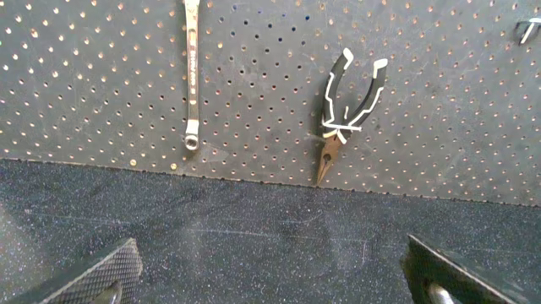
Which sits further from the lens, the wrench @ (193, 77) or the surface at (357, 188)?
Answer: the surface at (357, 188)
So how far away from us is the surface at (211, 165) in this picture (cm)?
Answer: around 36.6cm
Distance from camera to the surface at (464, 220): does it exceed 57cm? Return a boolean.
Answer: false
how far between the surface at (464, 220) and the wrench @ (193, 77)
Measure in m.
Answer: around 0.389m
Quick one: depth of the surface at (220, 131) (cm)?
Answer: around 34.5cm
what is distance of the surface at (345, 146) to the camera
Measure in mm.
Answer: around 358mm
